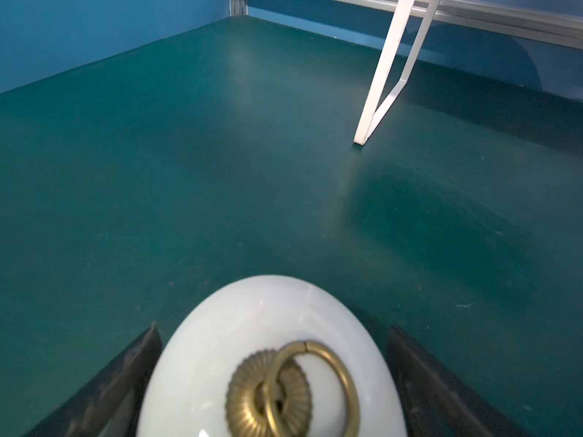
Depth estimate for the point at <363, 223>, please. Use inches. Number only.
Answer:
9.2
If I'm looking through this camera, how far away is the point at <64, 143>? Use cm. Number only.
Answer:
25.1
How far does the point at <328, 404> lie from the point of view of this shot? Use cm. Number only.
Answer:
6.8
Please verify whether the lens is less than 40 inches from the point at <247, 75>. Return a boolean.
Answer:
True
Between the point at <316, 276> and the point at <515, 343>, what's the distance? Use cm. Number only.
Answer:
13.6
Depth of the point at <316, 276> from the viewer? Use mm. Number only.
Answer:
193
